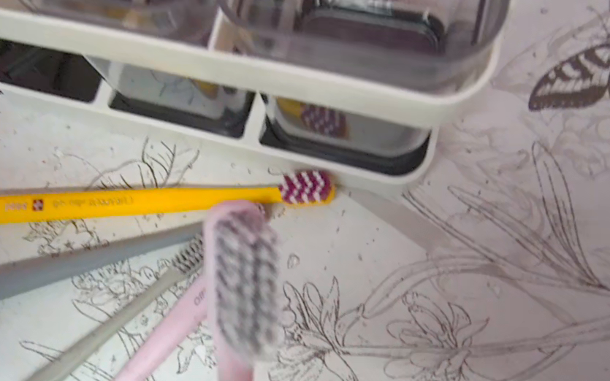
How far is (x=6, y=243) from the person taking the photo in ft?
0.773

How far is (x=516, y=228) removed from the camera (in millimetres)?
231

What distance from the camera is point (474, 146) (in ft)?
0.790

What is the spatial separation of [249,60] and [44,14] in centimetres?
7.5

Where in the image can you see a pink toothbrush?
[245,276]

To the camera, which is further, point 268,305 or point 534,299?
point 534,299

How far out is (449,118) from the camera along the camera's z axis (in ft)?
0.496

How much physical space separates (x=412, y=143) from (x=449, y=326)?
2.98 inches

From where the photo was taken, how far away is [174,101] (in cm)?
23.0

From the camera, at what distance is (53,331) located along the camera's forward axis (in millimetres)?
225

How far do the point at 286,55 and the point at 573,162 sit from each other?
155 millimetres

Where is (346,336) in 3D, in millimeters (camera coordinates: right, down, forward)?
(17, 61, 222)

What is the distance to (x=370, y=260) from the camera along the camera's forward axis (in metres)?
0.230

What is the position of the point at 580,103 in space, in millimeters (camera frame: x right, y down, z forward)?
(121, -36, 244)

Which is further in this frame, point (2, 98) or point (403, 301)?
point (2, 98)

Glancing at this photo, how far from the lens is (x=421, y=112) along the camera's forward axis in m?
0.150

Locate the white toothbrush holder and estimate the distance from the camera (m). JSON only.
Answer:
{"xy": [123, 41], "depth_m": 0.154}

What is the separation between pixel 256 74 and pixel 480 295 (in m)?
0.138
